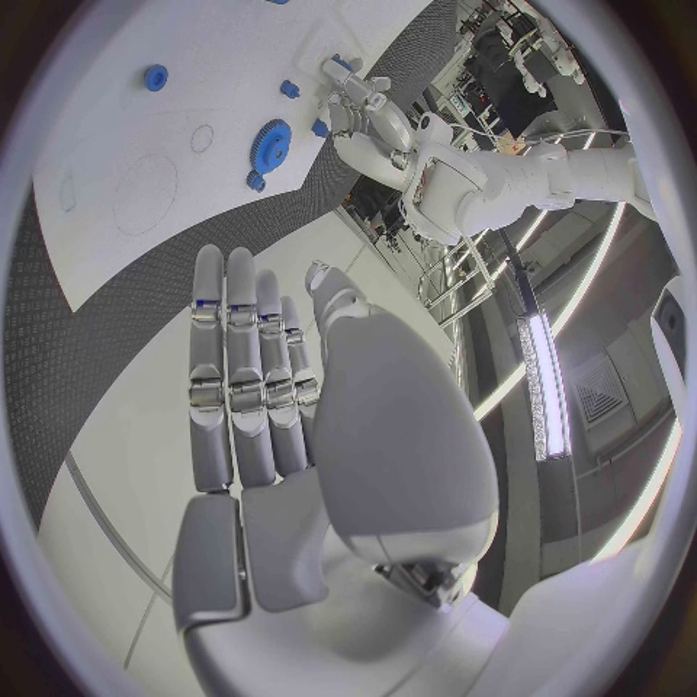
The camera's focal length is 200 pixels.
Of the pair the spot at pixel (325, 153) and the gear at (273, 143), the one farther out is the spot at pixel (325, 153).
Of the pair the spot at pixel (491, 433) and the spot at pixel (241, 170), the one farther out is the spot at pixel (491, 433).
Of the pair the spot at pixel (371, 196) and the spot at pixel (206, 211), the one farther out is the spot at pixel (371, 196).
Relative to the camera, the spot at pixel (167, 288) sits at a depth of 18.0 cm.
